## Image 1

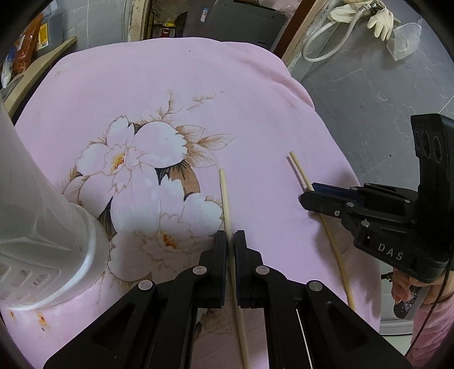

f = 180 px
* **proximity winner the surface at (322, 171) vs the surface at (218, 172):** the surface at (218, 172)
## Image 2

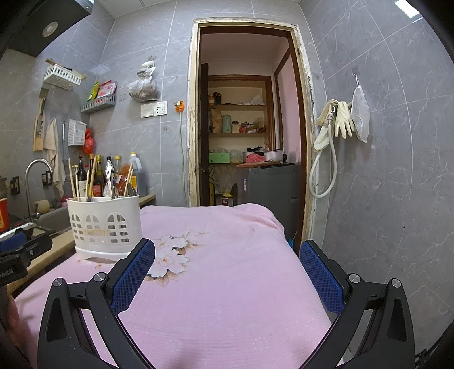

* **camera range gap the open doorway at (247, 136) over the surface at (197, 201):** 120.6 centimetres
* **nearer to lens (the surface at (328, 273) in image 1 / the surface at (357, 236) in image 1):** the surface at (357, 236) in image 1
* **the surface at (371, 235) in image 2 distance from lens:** 55.2 centimetres
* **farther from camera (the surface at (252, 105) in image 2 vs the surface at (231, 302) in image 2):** the surface at (252, 105) in image 2
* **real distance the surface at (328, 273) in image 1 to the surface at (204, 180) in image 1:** 14.1 centimetres
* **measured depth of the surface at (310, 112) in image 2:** 90.4 centimetres
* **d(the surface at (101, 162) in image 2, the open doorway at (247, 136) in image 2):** 176.0 centimetres
